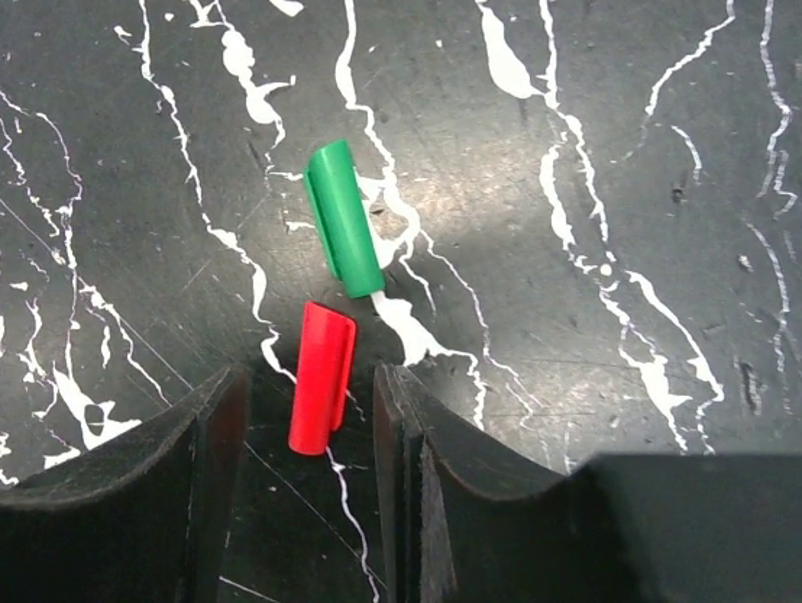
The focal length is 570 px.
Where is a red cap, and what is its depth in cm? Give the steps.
Location: (327, 335)
Opposite edges: (311, 454), (332, 310)
Size in the image = √((332 − 311)² + (454 − 310)²) = 146 px
True size ≈ 4.0 cm
Distance from the camera = focal length × true size / size in the image = 570 × 4.0 / 146 = 15.6 cm
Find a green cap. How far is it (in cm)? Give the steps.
Location: (333, 193)
Opposite edges: (323, 149), (361, 296)
Size in the image = √((361 − 323)² + (296 − 149)²) = 152 px
True size ≈ 4.0 cm
Distance from the camera = focal length × true size / size in the image = 570 × 4.0 / 152 = 15.0 cm
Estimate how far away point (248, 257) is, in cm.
16.6
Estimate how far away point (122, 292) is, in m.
0.17
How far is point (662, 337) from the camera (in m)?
0.16
